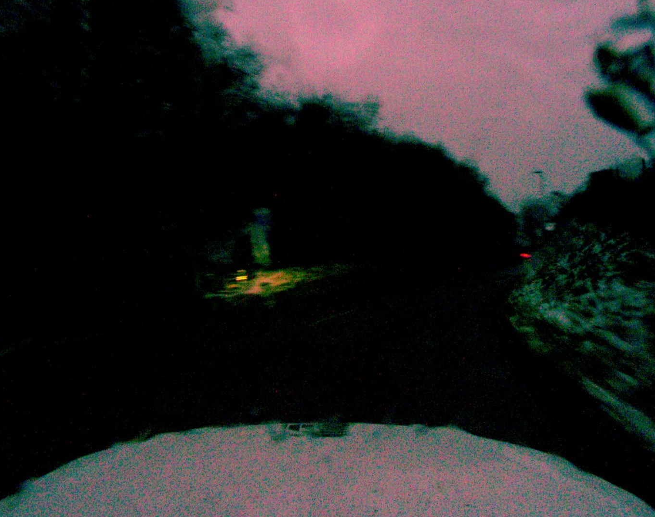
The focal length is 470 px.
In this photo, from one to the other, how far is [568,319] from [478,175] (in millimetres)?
40531

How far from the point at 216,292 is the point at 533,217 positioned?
31.0 meters

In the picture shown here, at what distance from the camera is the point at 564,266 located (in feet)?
45.3

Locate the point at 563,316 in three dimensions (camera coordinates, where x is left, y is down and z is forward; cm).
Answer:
(-391, 94, 807)

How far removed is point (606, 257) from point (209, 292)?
37.1 ft

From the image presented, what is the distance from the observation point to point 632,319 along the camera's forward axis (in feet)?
21.7

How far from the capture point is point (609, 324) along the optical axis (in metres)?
6.75

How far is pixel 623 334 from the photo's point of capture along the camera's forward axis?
622 centimetres

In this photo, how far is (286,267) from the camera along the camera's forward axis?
17.6 meters

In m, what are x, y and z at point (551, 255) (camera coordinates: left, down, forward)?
(-8.57, -0.12, 18.56)

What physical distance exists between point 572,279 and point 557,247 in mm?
8874

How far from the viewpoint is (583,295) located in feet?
30.3

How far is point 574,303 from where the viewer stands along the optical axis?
29.0 feet

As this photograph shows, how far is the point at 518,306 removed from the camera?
9.78m

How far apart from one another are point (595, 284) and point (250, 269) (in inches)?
374

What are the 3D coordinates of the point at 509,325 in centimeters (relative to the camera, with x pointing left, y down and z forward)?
(-304, 111, 814)

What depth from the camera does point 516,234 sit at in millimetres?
39019

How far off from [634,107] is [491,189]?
46523 millimetres
